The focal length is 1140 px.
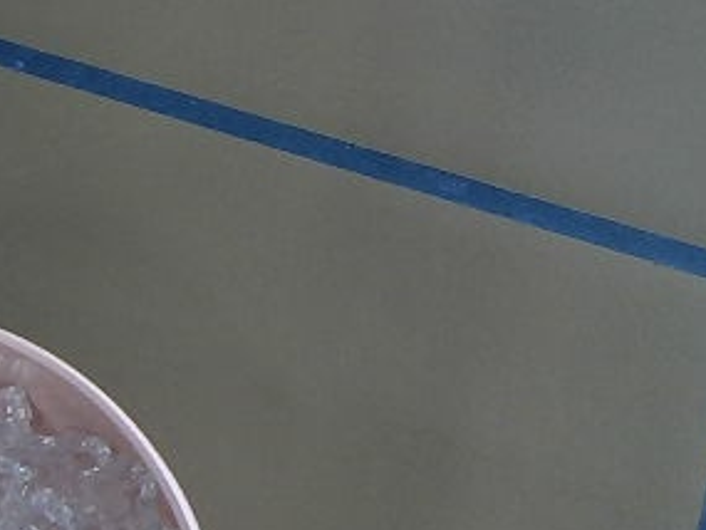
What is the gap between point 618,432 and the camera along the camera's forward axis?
1.306 feet

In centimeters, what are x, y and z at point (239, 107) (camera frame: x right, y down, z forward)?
(-4.2, -5.8, 42.6)

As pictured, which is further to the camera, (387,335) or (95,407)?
(387,335)

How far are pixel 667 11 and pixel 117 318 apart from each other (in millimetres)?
231

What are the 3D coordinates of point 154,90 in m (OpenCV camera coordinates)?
(-0.074, -0.065, 0.429)

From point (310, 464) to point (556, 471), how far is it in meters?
0.086

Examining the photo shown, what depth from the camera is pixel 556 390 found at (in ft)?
1.319

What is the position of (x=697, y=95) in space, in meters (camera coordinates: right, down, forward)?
(0.126, -0.062, 0.412)

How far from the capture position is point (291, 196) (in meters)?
0.420

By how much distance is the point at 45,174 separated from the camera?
428 millimetres

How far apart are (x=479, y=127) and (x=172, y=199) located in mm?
116

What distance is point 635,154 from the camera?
411mm

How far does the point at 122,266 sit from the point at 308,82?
0.313ft

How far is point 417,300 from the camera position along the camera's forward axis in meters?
0.410

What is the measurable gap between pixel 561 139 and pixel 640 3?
6.0 centimetres

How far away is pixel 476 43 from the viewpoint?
1.383 ft

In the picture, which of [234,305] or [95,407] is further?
[234,305]

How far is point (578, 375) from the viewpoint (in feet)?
1.319

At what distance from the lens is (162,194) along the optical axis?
424mm

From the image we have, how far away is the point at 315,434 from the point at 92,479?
78 mm
